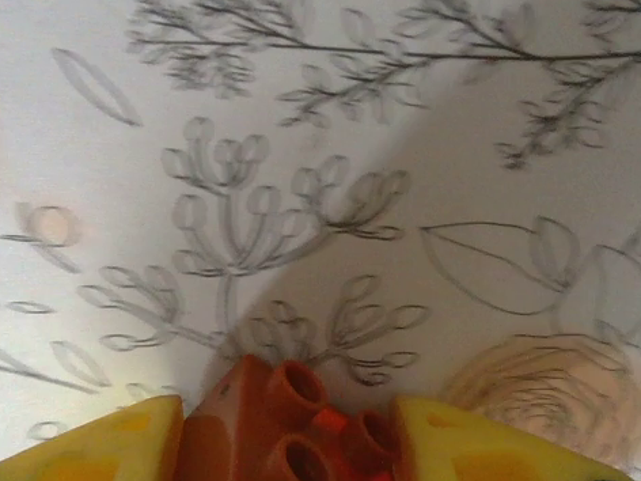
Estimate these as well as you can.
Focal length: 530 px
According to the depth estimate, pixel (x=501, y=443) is 8 centimetres from the camera.
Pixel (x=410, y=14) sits 7 centimetres from the camera.
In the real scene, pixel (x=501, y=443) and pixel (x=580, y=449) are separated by 3 centimetres, point to point.
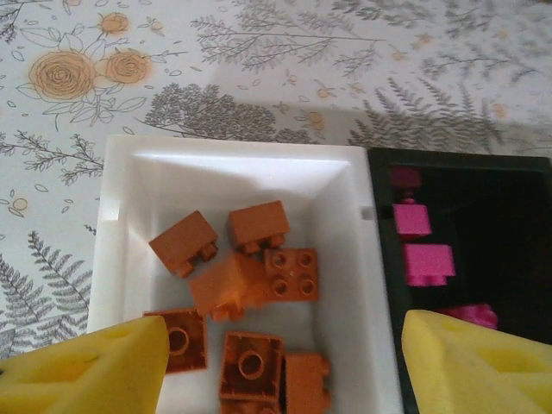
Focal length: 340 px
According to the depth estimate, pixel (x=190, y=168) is 15 centimetres from the camera.
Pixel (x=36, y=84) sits 22 centimetres from the camera.
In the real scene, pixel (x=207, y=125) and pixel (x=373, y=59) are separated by 16 centimetres, point to point.
